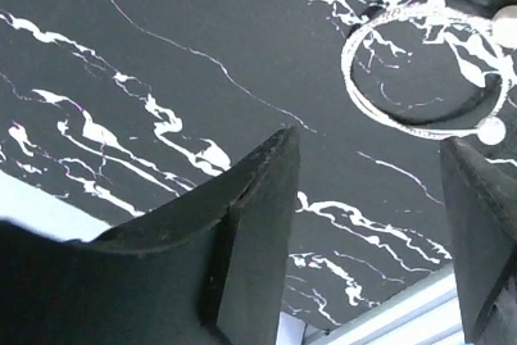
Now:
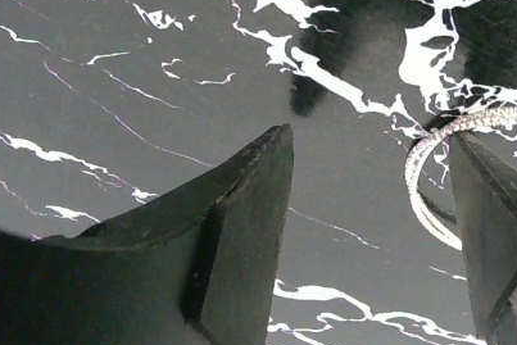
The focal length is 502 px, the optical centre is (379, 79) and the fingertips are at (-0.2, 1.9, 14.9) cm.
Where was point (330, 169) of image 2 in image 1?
[282, 53]
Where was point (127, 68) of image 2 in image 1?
out of view
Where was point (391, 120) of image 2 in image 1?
[332, 7]
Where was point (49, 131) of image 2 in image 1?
[49, 11]
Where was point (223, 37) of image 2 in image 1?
out of view
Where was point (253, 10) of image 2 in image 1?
out of view
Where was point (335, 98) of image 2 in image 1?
out of view
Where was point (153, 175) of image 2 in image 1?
[135, 57]
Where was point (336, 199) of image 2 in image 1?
[285, 82]
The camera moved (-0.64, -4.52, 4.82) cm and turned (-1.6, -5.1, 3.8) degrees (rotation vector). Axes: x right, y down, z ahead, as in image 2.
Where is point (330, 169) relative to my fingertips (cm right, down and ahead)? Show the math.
In image 1: (282, 53)
Lens distortion: small
Corrected for the turn = (282, 53) rotated by (1.6, 5.1, -3.8) degrees = (326, 44)
Parallax in y = 44 - 169 = -125 px
Pixels from centre = 44 - 79 = -35 px
Depth = (focal length * move down - pixels from centre * move ahead) / parallax = (502 * (-4.52) - (-35) * 4.82) / (-125) = (-2269.04 - (-168.7)) / (-125) = -2100.34 / (-125) = 16.8 cm
Right of the camera = (x - centre x) * depth / focal length = (330 - 379) * 16.8 / 502 = -1.6 cm
Down from the camera = (y - centre y) * depth / focal length = (169 - 79) * 16.8 / 502 = 3.0 cm
Offset = (right, down, depth) - fingertips = (-1.6, 3.0, 16.8) - (-0.2, 1.9, 14.9) = (-1.4, 1.1, 1.9) cm
Would closing now pinch that exact spot? no
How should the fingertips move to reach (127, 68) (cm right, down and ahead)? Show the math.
In image 1: out of view, so can't triangulate
Estimated depth ~ 15.3 cm
Right of the camera = (x - centre x) * depth / focal length = (127 - 379) * 15.3 / 502 = -7.7 cm
Down from the camera = (y - centre y) * depth / focal length = (68 - 79) * 15.3 / 502 = -0.3 cm
Offset = (right, down, depth) - fingertips = (-7.7, -0.3, 15.3) - (-0.2, 1.9, 14.9) = (-7.5, -2.2, 0.4) cm
Would closing now pinch that exact spot? no
